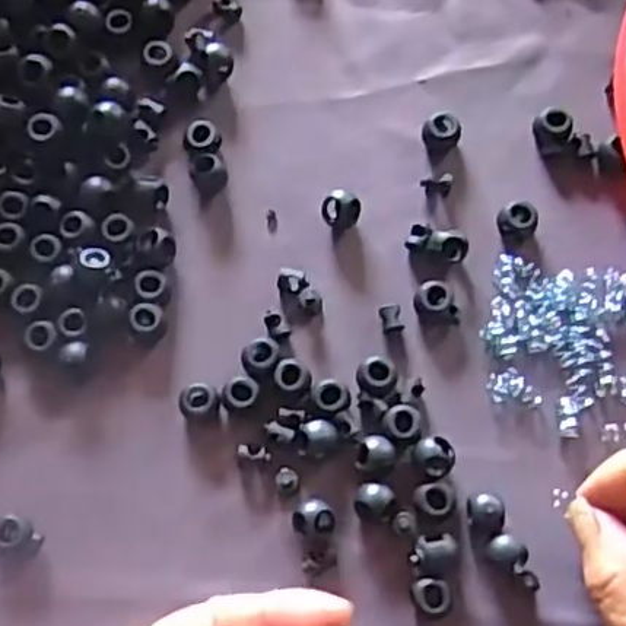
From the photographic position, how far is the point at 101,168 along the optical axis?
351 millimetres

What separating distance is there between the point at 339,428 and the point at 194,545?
69 mm

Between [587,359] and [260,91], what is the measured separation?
0.17 m

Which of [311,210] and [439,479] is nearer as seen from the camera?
[439,479]

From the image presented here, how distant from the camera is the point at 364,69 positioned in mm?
379

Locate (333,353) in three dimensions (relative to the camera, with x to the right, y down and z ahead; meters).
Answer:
(0.008, 0.016, 0.345)

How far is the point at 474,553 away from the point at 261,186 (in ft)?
0.55

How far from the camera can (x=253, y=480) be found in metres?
0.33

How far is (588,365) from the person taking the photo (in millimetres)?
342

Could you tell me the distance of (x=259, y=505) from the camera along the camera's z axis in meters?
0.33

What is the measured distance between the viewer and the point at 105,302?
33.7 centimetres

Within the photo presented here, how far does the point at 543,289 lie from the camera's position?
0.35 metres

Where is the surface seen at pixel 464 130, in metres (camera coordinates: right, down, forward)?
(0.062, -0.075, 0.371)

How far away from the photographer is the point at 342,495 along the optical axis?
0.33 m

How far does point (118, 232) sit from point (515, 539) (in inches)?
7.50

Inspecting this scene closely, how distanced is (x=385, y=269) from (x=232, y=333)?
0.07 meters

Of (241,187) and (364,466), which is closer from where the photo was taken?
(364,466)

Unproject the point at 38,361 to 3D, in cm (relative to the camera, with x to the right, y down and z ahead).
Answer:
(-10.7, 1.9, 33.8)

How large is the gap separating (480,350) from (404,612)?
10.3 centimetres

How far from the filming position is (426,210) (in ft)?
1.19

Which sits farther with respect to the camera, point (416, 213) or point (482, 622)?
point (416, 213)
